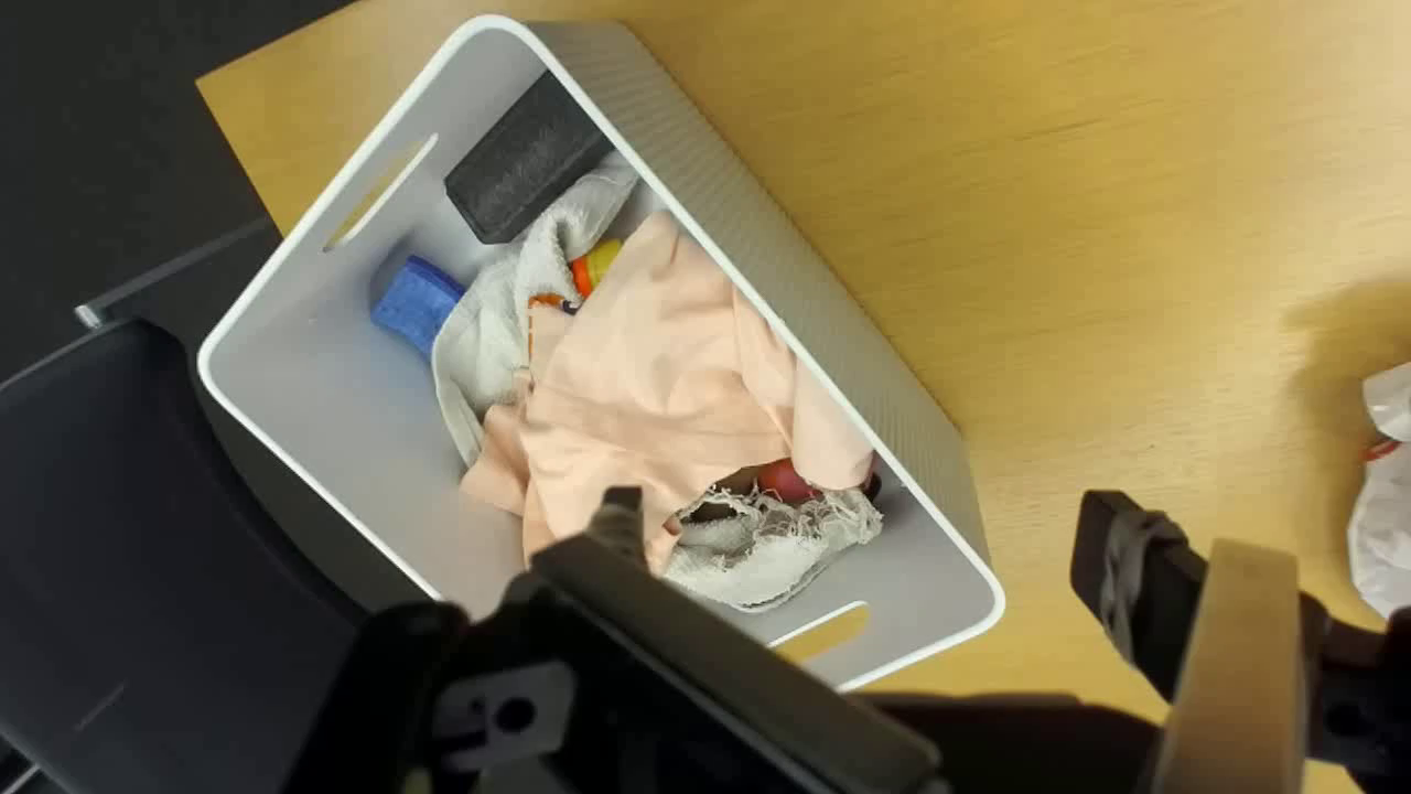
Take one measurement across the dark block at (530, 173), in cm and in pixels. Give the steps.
Physical size ≈ 5.6 cm
Endpoints: (491, 128), (554, 201)
Size in pixels = √((554 - 491)² + (201 - 128)²) = 96 px
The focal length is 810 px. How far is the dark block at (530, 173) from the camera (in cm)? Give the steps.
Depth = focal length × physical size / size in pixels = 810 × 5.6 / 96 = 47.2 cm
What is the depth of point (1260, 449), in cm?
51.6
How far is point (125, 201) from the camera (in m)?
1.59
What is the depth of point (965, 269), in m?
0.50
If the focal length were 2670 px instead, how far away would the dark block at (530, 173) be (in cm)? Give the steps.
Depth = focal length × physical size / size in pixels = 2670 × 5.6 / 96 = 155.7 cm
